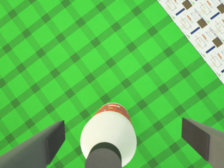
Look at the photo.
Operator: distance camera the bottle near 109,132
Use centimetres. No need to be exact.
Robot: 14
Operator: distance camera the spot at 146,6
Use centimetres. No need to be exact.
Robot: 28
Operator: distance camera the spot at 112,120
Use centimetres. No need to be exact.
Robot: 15
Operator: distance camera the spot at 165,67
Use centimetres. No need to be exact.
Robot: 28
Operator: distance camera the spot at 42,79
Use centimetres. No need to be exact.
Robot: 29
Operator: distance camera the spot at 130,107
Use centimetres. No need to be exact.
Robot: 28
